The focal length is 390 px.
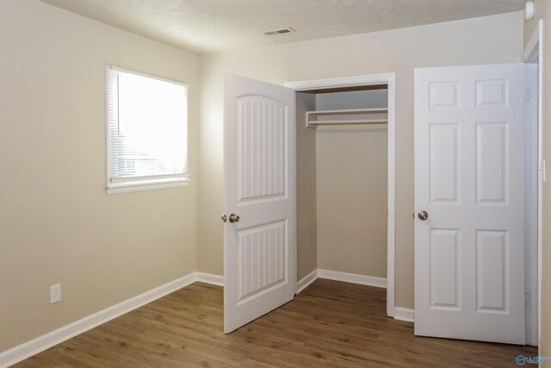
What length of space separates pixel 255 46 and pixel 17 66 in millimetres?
2095

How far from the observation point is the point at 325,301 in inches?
149

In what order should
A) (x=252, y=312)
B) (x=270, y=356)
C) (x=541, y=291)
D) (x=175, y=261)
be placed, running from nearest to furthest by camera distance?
(x=541, y=291)
(x=270, y=356)
(x=252, y=312)
(x=175, y=261)

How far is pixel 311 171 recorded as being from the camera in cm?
442

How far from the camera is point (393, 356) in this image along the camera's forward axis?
2707 millimetres

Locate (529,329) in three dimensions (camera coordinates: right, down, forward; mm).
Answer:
(1881, 1080, 2857)

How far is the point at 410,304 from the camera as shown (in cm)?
334

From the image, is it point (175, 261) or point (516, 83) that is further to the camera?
point (175, 261)

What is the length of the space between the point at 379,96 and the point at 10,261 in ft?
12.2

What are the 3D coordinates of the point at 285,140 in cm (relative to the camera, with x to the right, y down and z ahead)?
(9, -41, 362)

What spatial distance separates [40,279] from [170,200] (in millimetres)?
1428

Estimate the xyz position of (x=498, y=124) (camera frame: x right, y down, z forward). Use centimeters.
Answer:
(165, -44, 284)

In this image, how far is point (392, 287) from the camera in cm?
338

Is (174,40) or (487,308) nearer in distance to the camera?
(487,308)

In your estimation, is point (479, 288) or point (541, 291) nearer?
point (541, 291)

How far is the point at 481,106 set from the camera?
2.86 m

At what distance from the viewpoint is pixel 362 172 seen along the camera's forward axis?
432cm

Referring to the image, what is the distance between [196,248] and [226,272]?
55.8 inches

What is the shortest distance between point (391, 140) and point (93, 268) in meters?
2.75

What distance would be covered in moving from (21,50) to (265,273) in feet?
8.23

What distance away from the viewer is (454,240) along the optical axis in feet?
9.70

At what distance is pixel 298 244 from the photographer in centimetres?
407

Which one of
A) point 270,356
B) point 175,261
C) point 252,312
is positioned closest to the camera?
point 270,356
